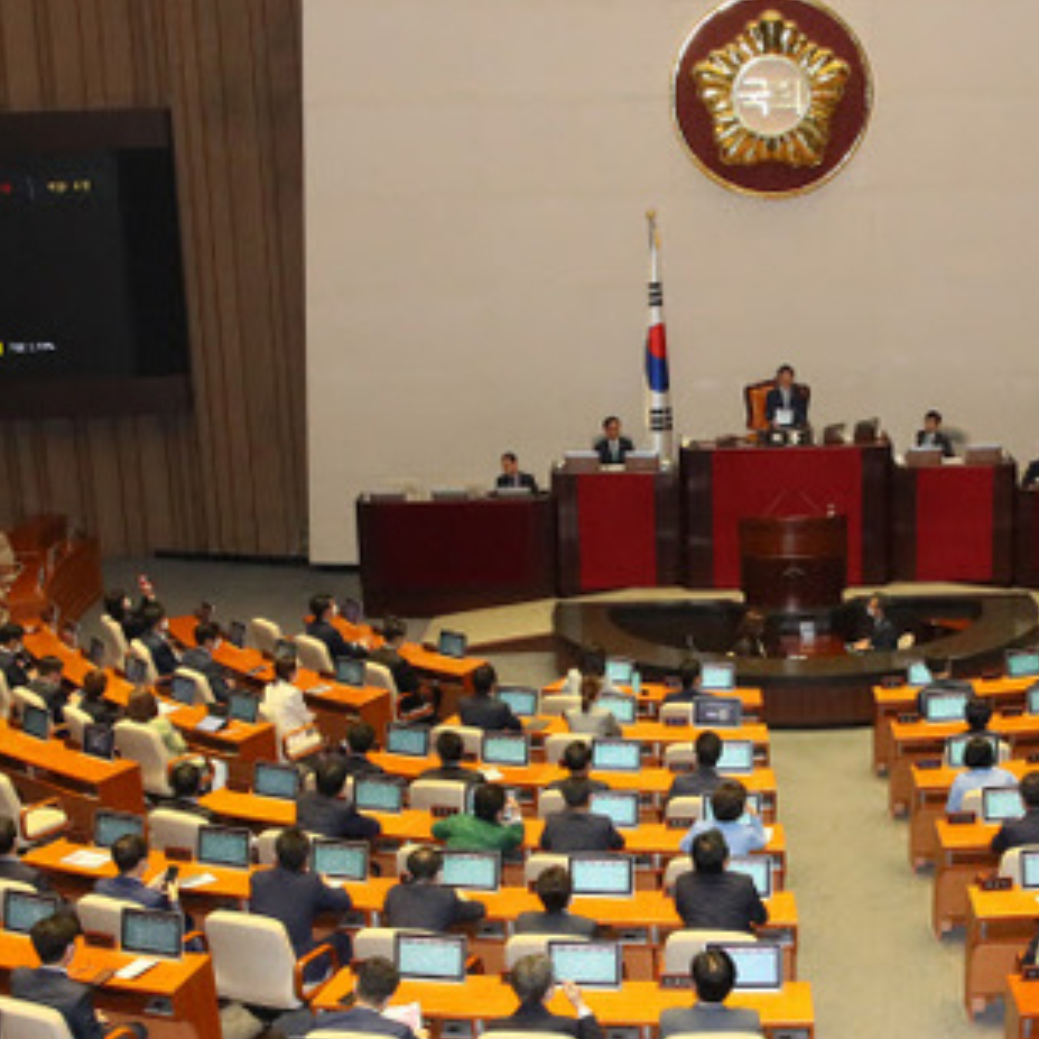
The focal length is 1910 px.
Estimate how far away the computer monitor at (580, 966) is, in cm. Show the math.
Opposite edges: (550, 963), (623, 964)
Real size: about 34.6 cm
Apparent size = sqrt((623 - 550)^2 + (964 - 963)^2) = 73 px
Depth = focal length * real size / apparent size = 1910 * 34.6 / 73 = 905.3 cm
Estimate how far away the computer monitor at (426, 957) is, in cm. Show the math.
Opposite edges: (394, 955), (467, 959)
Real size: about 35.0 cm
Apparent size = sqrt((467 - 394)^2 + (959 - 955)^2) = 73 px
Depth = focal length * real size / apparent size = 1910 * 35.0 / 73 = 915.8 cm
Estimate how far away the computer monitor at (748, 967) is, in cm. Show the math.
Opposite edges: (708, 946), (785, 947)
Real size: about 35.9 cm
Apparent size = sqrt((785 - 708)^2 + (947 - 946)^2) = 77 px
Depth = focal length * real size / apparent size = 1910 * 35.9 / 77 = 890.5 cm
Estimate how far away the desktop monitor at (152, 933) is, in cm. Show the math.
Opposite edges: (120, 930), (186, 930)
Real size: about 33.5 cm
Apparent size = 186 - 120 = 66 px
Depth = focal length * real size / apparent size = 1910 * 33.5 / 66 = 969.5 cm
